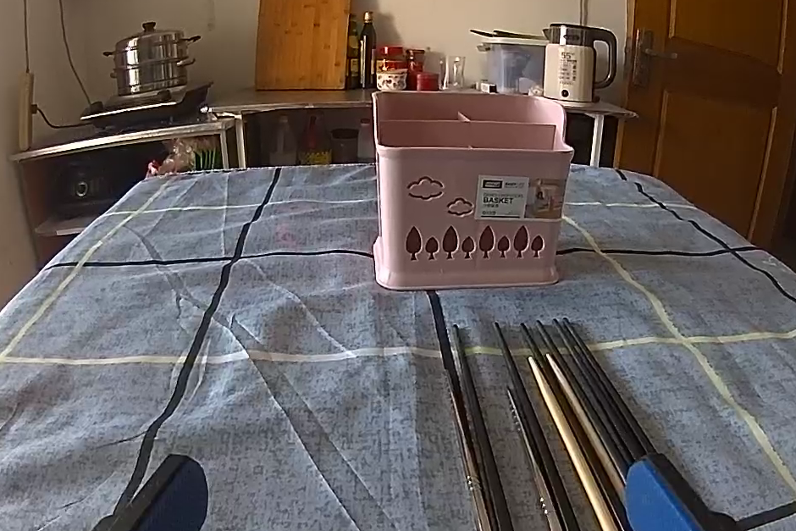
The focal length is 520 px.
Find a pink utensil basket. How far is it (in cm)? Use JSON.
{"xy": [473, 169], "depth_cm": 36.2}
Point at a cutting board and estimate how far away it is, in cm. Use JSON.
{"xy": [304, 2], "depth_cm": 147.1}
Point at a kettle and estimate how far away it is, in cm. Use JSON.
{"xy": [567, 78], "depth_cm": 129.9}
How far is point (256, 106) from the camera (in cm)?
124.6
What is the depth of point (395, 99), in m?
0.416
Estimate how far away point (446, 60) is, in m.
1.541
